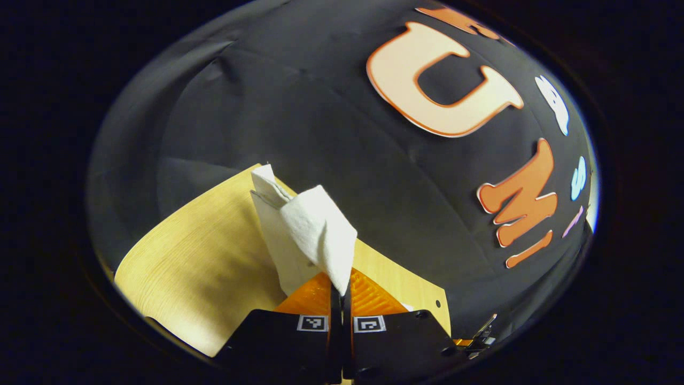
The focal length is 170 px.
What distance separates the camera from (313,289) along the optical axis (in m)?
0.105

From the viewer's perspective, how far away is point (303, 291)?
0.332ft

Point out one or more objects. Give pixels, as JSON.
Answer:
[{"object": "trousers", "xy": [306, 229]}, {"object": "table", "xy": [197, 256]}]

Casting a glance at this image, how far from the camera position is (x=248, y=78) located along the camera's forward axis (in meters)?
0.287

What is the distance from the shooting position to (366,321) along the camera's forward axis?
0.208 feet

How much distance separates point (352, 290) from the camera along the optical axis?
0.103m

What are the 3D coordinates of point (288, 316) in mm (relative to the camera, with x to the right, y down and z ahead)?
(-28, 71, 65)

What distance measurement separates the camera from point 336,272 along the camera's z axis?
0.356 ft

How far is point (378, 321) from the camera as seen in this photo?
0.062m

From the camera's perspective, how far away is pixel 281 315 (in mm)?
65
